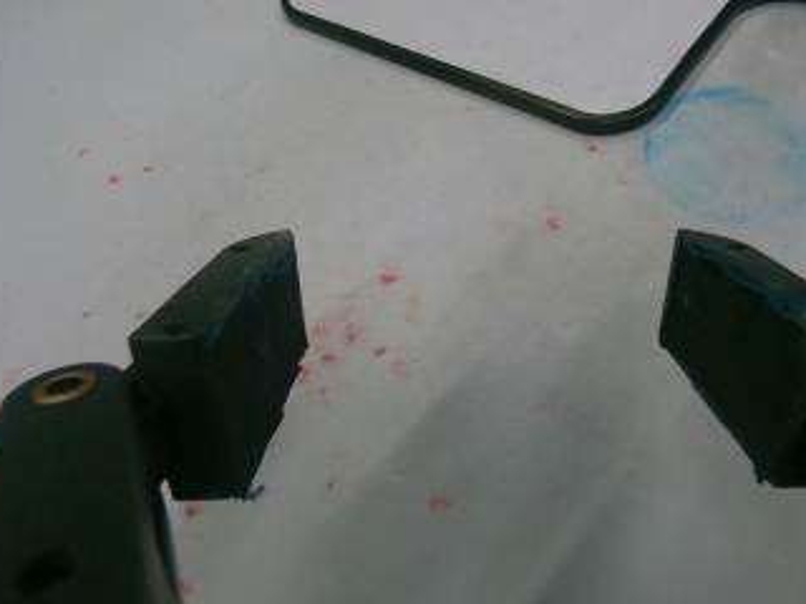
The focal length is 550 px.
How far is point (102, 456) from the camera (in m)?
0.062
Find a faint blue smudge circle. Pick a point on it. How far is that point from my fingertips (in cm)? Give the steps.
Where the fingertips would meet: pixel (480, 278), depth ~ 10.8 cm
Faint blue smudge circle: pixel (736, 164), depth ~ 14.5 cm
Ahead = object depth - fingertip depth = 14.5 - 10.8 = 3.7 cm
Right of the fingertips ~ 7.0 cm
Down from the fingertips ~ -3.2 cm
Distance = sqrt(ahead**2 + right**2 + down**2) = sqrt(3.7**2 + 7.0**2 + (-3.2)**2) = 8.5 cm
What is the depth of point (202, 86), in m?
0.202
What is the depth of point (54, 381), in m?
0.075
